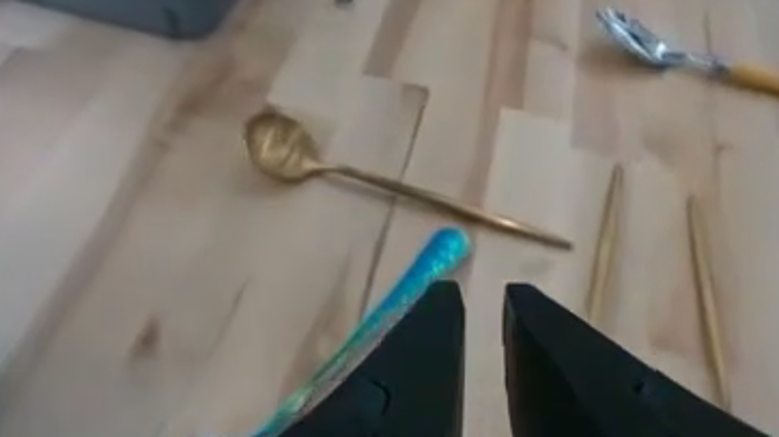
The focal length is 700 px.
[request] How far would the fingers have to move in a straight line to touch the gold spoon at (282,151)?
[reply] 26.3 centimeters
